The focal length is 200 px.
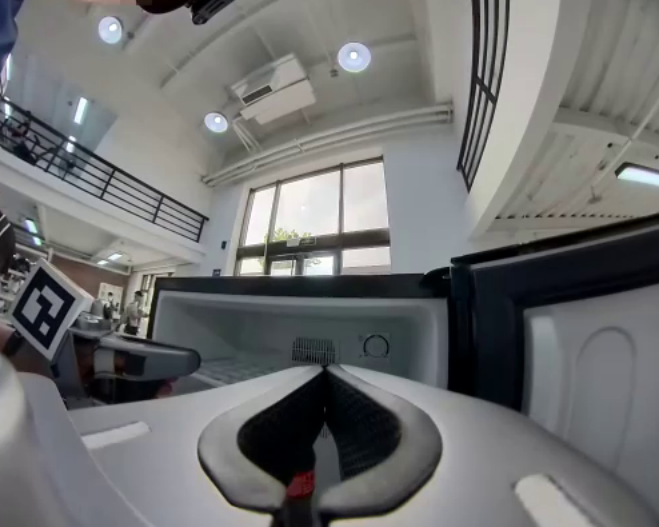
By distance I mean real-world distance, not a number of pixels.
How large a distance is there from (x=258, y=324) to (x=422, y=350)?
0.349 meters

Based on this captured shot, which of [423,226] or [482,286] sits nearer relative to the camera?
[482,286]

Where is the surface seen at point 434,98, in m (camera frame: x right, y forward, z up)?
(1.863, 2.772, 2.945)

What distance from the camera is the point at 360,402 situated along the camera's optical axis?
74 millimetres

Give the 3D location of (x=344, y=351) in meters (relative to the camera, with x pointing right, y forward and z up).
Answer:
(0.029, 0.360, -0.166)

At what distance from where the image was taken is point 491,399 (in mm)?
78

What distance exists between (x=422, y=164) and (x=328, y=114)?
7.379 feet

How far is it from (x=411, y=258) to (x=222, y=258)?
3.963 metres

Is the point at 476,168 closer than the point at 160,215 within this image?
Yes

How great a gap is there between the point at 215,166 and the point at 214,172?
7.88 inches

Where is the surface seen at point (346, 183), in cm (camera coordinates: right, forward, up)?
(34.8, 401.6, 166.0)

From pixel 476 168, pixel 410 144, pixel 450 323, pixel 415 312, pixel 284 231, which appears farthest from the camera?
pixel 284 231

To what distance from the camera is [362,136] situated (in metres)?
3.641

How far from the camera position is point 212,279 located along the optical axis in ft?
0.735

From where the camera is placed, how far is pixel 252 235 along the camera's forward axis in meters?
4.656

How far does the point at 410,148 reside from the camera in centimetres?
331.2

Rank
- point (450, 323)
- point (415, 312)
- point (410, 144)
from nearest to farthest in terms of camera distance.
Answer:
point (450, 323)
point (415, 312)
point (410, 144)

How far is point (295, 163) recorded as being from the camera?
14.164ft

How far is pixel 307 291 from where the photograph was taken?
0.613ft

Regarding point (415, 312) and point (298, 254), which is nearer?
point (415, 312)

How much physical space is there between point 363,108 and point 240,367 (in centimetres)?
463.7

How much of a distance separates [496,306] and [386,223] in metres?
3.580

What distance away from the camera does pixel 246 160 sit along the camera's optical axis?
13.863 ft
